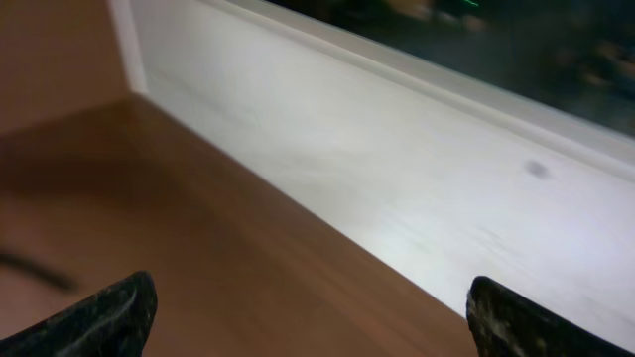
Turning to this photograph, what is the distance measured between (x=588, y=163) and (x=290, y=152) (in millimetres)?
502

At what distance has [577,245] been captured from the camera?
421mm

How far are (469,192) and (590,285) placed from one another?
0.637 ft

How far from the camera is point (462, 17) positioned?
1.420 ft

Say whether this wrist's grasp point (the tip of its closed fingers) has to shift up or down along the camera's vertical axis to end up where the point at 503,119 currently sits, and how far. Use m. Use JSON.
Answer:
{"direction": "up", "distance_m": 0.109}

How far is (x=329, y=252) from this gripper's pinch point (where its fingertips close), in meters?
0.596

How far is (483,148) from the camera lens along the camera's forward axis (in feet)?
1.445

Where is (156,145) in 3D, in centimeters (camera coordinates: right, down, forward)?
(-42.5, -8.5, 86.0)

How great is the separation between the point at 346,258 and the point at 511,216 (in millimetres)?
323

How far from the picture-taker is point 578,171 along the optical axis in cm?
38.3

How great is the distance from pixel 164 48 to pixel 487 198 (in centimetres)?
82.7

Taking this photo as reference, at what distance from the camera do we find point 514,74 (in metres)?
0.420

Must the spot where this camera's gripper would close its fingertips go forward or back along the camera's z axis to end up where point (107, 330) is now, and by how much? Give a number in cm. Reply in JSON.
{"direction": "back", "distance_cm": 2.2}

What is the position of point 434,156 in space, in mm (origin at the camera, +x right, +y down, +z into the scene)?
(182, -32, 493)

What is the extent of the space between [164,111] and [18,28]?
361 millimetres

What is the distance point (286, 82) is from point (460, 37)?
0.312 meters

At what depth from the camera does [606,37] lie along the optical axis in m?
0.354

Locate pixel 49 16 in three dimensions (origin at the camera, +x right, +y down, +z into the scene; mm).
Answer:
(-632, -382, 759)

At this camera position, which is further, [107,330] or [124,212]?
[124,212]

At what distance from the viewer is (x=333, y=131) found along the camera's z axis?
599 millimetres

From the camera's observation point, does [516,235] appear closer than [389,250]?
Yes

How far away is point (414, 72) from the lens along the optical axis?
0.471 m

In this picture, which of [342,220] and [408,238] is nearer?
[408,238]

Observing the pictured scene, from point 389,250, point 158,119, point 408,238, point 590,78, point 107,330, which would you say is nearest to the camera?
point 107,330

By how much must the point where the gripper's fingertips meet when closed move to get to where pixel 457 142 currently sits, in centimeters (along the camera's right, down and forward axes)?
(20.5, -8.5, 36.5)

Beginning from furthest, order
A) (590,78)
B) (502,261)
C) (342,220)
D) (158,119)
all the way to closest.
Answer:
1. (158,119)
2. (342,220)
3. (502,261)
4. (590,78)

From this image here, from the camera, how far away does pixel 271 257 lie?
0.648 m
